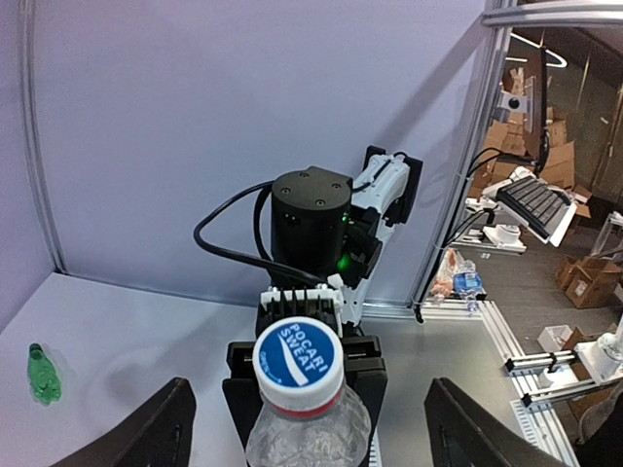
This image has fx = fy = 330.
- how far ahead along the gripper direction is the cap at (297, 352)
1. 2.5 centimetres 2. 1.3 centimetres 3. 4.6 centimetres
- 2.
